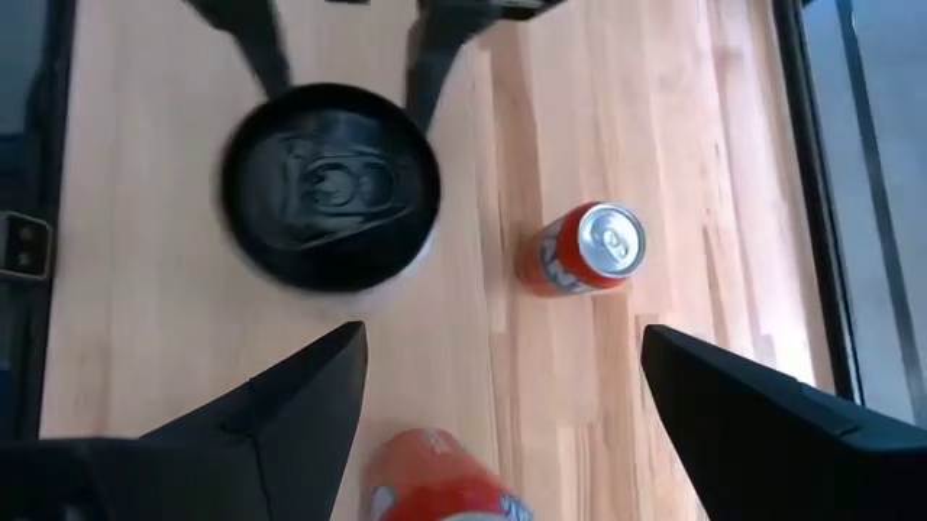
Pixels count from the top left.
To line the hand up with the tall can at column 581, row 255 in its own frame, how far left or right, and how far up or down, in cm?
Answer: 6.5cm right / 5.5cm down
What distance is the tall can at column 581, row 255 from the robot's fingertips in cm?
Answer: approx. 22.8cm
